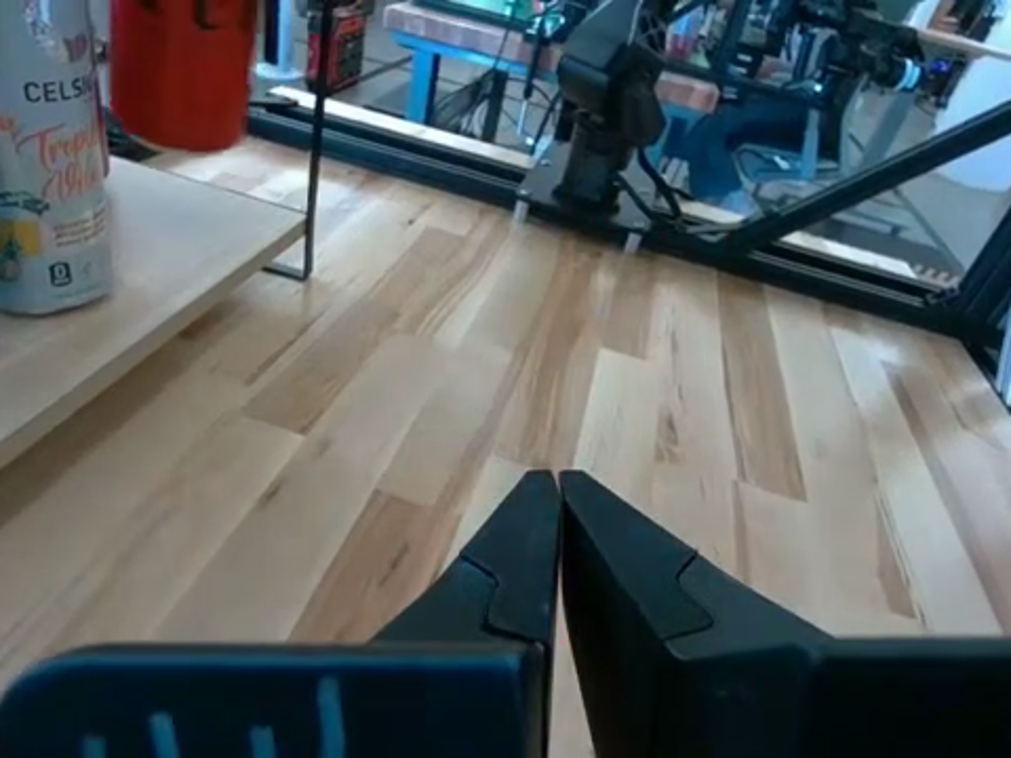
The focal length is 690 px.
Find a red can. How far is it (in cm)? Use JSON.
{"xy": [182, 45], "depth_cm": 30.4}
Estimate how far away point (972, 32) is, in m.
3.51
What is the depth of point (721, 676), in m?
0.05
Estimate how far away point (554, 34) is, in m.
1.59
